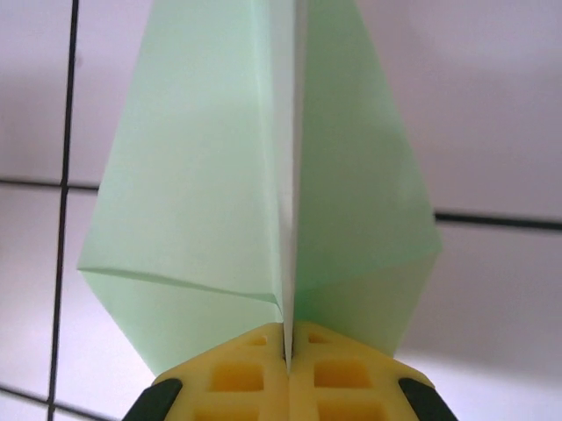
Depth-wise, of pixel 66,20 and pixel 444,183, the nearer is pixel 444,183.
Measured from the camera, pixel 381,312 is 4.5 inches away.
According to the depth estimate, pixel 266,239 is 5.1 inches from the camera.
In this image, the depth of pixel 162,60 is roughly 5.5 inches.
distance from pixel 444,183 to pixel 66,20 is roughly 6.8 inches
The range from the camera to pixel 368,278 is 4.5 inches.
